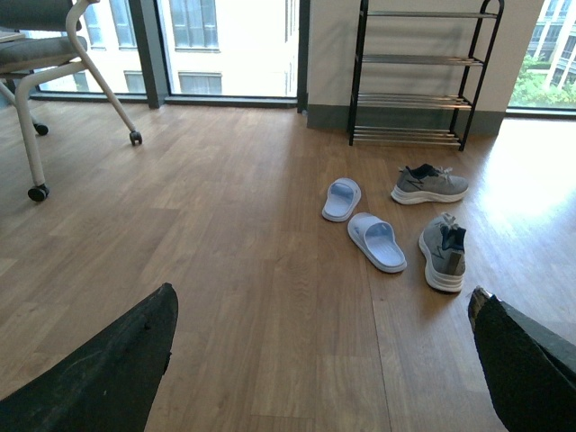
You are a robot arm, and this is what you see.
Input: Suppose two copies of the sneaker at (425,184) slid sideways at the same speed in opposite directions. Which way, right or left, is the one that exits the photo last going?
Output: left
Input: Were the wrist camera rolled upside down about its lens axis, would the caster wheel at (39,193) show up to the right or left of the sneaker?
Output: right
